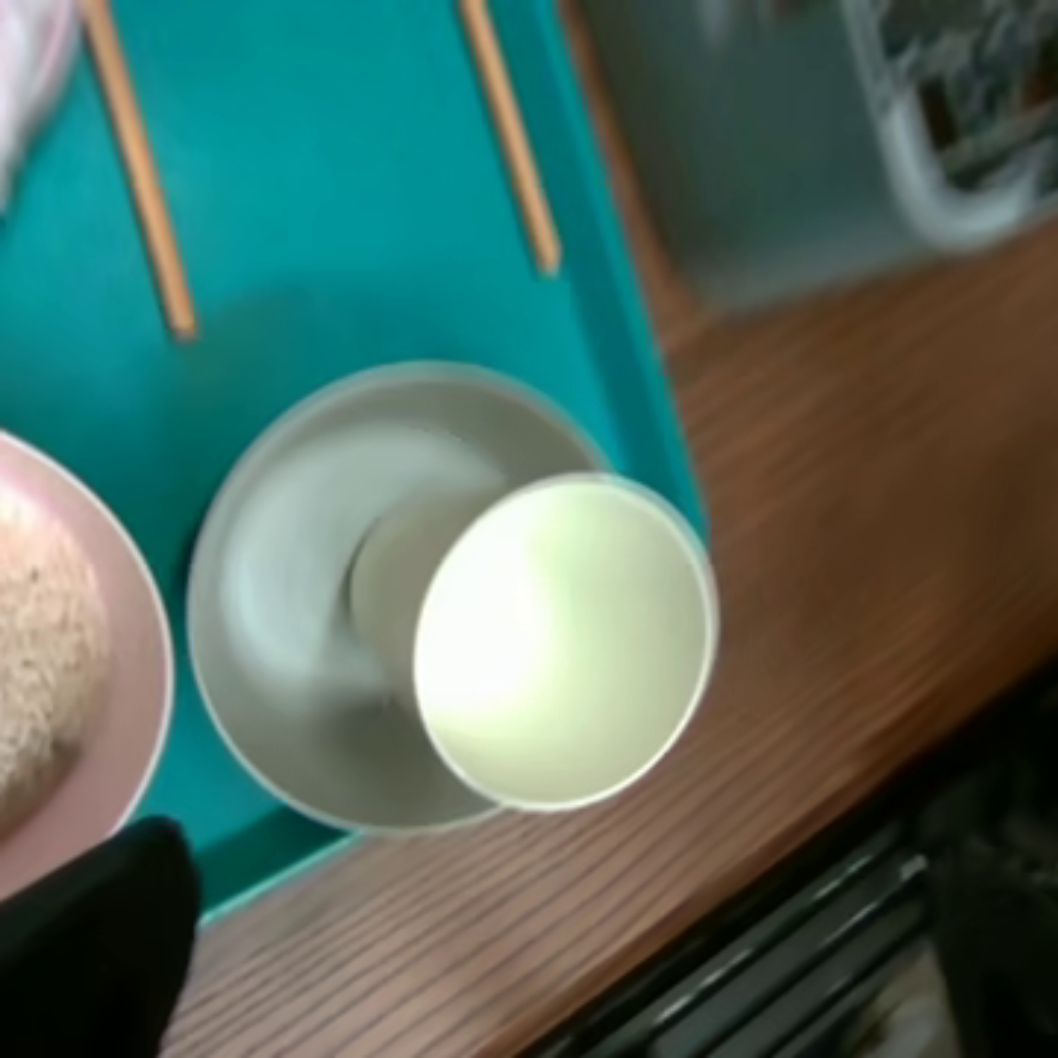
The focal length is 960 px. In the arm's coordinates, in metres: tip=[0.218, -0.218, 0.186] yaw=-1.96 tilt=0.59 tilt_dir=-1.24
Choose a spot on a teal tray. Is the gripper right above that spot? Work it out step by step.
Teal tray: at (351, 233)
Going straight down, the gripper lands at: (268, 605)
Offset right in the image: about 0.027 m
Offset up in the image: about 0.104 m
Image right, in the arm's axes = (cos(yaw), sin(yaw)) = (cos(-1.96), sin(-1.96)) = (-0.379, -0.925)
Image up, in the arm's axes = (-sin(yaw), cos(yaw)) = (0.925, -0.379)
Move = offset right * image right + offset up * image up = 0.027 * (-0.379, -0.925) + 0.104 * (0.925, -0.379) = (0.086, -0.064) m
New position = tip + move = (0.218, -0.218) + (0.086, -0.064) = (0.304, -0.282) m
Length of the move = sqrt(0.086^2 + (-0.064)^2) = 0.107 m
Lined up (within 0.02 m)? 0.107 >= 0.02, so no
